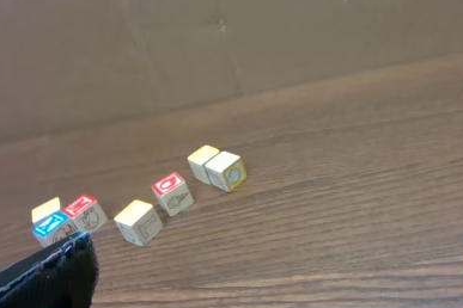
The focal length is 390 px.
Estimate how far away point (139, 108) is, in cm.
69.1
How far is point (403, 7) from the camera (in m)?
0.569
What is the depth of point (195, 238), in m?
0.379
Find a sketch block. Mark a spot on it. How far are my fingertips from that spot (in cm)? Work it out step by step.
Where the fingertips would meet: pixel (280, 253), depth ≈ 9.5 cm
Sketch block: pixel (139, 225), depth ≈ 38.1 cm
Ahead = object depth − fingertip depth = 38.1 − 9.5 = 28.6 cm
Right of the fingertips ≈ -14.0 cm
Down from the fingertips ≈ 7.7 cm
Straight-line distance = √(ahead² + right² + down²) = √(28.6² + (-14.0)² + 7.7²) = 32.8 cm
